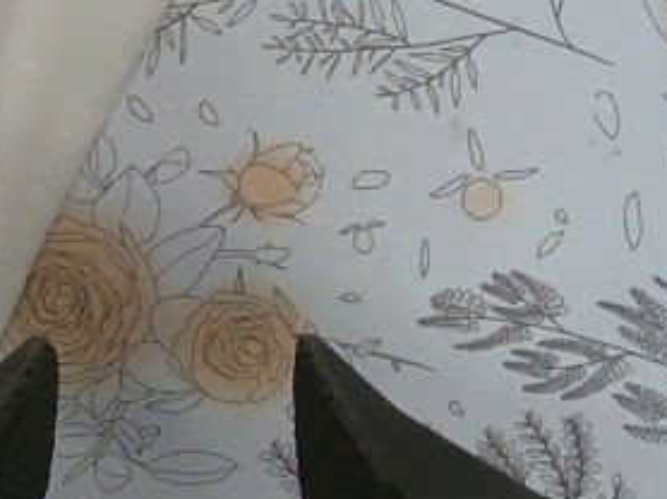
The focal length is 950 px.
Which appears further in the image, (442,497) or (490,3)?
(490,3)

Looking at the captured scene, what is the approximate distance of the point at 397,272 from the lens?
0.724 feet

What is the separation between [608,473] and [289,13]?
130 mm

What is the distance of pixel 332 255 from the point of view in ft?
0.716

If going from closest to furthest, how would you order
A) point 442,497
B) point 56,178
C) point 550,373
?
point 442,497, point 56,178, point 550,373

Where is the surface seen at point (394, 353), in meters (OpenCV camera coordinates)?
(0.013, 0.024, 0.223)

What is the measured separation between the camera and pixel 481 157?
22.0cm

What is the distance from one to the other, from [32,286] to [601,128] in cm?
13.4

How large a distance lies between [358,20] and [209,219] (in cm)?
5.6

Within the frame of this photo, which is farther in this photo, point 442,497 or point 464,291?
point 464,291

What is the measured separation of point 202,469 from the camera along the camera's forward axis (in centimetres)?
22.0

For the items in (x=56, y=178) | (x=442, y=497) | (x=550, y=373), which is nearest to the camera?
(x=442, y=497)

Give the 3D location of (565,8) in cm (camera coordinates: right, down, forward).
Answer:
(5.1, -5.4, 21.9)

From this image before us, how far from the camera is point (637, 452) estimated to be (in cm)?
23.3

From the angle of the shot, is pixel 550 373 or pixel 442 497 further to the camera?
pixel 550 373

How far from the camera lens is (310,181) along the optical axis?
0.708 ft

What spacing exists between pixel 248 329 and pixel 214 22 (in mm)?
70

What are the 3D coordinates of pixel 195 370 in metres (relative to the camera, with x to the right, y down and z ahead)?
(-0.032, 0.028, 0.217)

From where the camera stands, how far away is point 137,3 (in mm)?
206

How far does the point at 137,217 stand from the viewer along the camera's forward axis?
21.1 centimetres

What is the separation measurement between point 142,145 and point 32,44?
0.110 feet

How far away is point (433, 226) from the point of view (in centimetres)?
22.1

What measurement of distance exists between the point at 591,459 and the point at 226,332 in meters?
0.090
